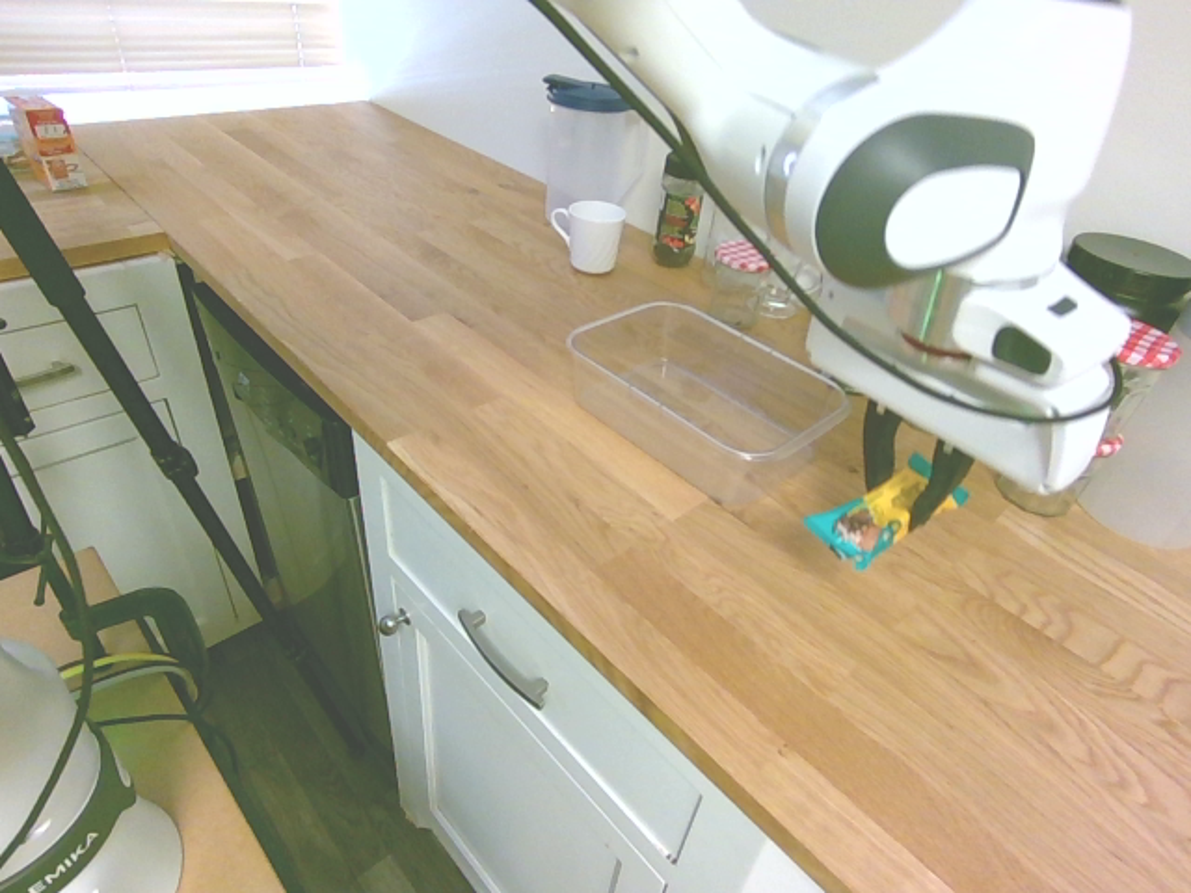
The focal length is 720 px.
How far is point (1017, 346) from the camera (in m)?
0.390
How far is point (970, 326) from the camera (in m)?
0.401
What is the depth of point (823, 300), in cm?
50.8
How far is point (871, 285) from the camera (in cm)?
35.5
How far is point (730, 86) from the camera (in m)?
0.383
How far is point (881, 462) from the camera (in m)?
0.538
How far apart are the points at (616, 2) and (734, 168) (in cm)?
10.2
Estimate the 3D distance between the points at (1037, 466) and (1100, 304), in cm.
9.6
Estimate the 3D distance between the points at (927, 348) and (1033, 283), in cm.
6.7
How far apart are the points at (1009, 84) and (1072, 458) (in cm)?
20.7
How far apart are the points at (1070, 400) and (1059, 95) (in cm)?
15.4
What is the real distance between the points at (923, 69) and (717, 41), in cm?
10.5
